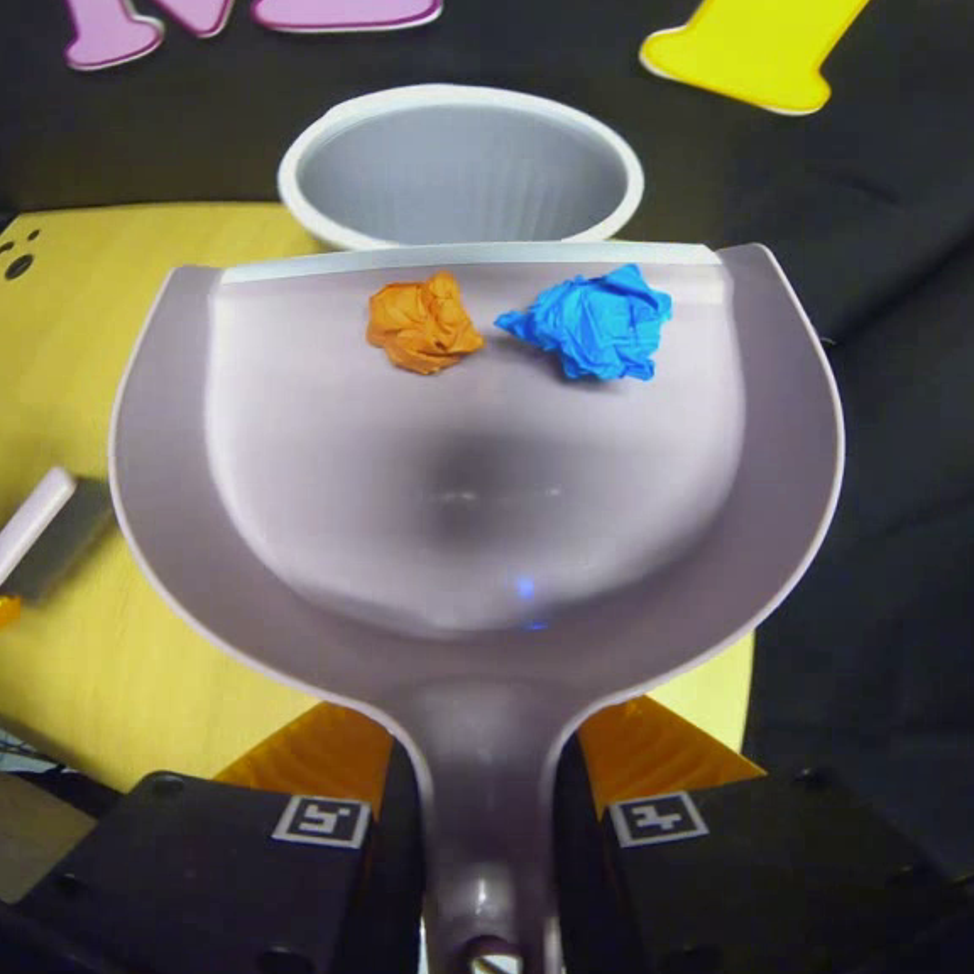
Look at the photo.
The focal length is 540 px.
[request] What's the camera's distance to the white ribbed garbage bin? A rough figure will do. Tell me briefly.
[reply] Maybe 42cm.
[request] What depth would a depth sensor at the camera report for the orange paper ball at (423, 322)? A rough figure will do. Tell me briefly.
[reply] Estimated at 17cm.
[request] Any idea how wide the orange paper ball at (423, 322) is? A rough figure will do. Answer in a sentence.
[reply] That'd be about 3cm.
[request] How far does the camera sit from the dustpan? A rough figure will do. Tell me briefly.
[reply] 17cm.
[request] distance the blue paper ball at (594, 318) and the white ribbed garbage bin at (460, 173)
A rough figure will do. Tell me briefly.
[reply] Approximately 34cm.
